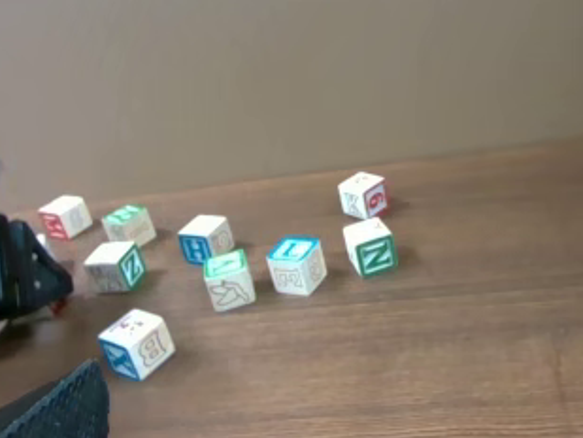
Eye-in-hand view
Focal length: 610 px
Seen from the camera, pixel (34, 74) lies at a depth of 65.3 centimeters.
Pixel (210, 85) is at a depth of 62.7 centimeters.
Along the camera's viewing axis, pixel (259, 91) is 62.0 centimeters out.
